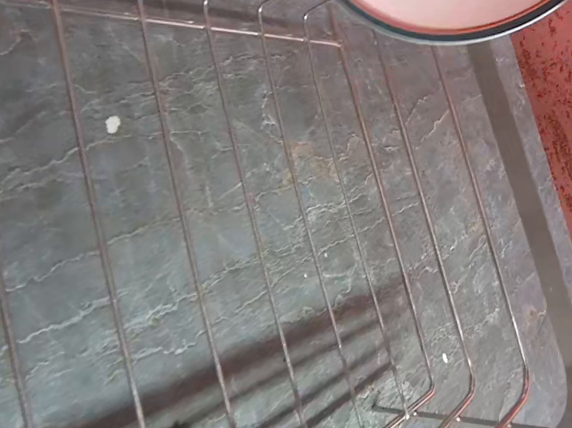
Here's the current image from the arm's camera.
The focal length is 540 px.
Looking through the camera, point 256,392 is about 10.5 in away.
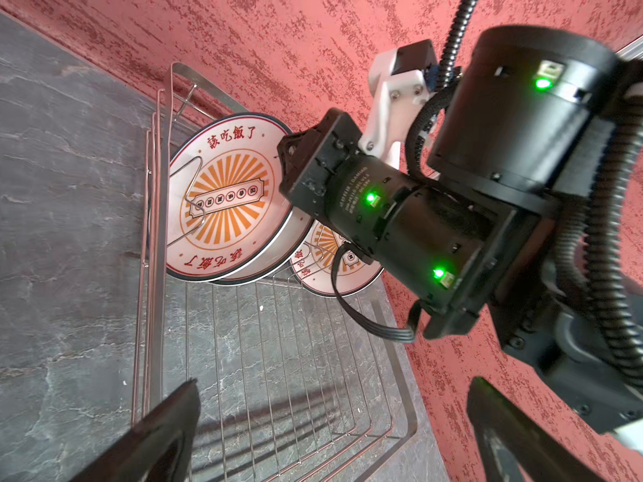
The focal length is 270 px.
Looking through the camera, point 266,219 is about 10.1 in away.
